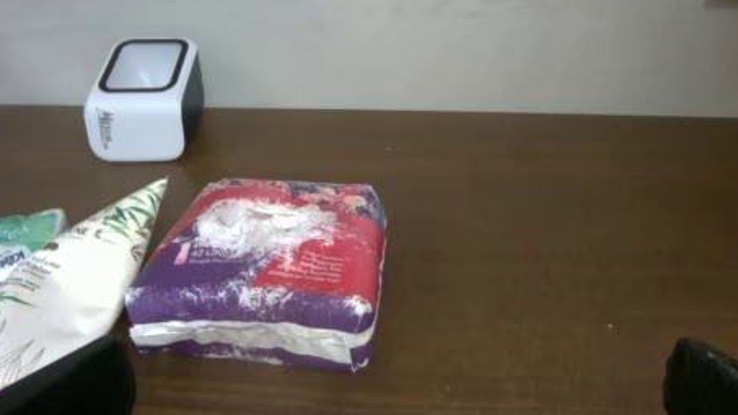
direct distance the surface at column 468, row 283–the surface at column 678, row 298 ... 14.2 cm
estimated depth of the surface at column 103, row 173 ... 50.4 cm
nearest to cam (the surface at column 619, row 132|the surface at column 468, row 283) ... the surface at column 468, row 283
